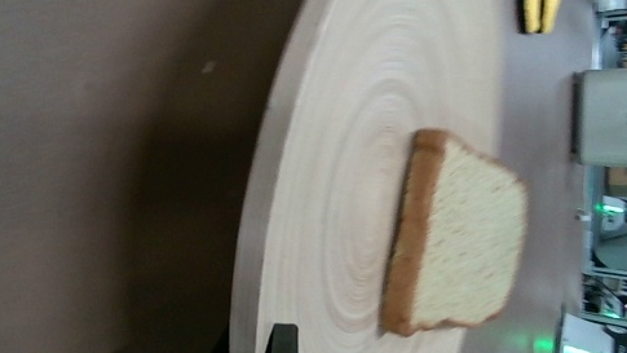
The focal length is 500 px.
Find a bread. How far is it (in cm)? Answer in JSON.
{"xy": [460, 232], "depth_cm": 30.1}
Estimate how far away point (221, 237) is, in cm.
19.0
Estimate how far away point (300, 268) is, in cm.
19.9
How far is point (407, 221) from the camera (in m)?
0.28
